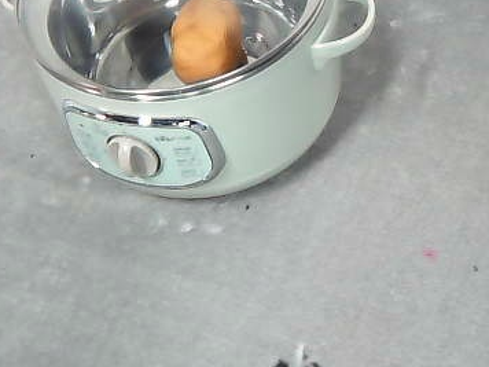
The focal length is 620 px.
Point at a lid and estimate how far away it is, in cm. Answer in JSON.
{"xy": [96, 22], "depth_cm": 54.6}
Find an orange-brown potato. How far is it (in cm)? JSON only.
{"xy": [206, 29], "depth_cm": 49.6}
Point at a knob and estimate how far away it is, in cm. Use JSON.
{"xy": [136, 160], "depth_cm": 46.1}
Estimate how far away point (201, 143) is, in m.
0.448
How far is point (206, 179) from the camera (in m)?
0.481
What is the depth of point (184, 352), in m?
0.472
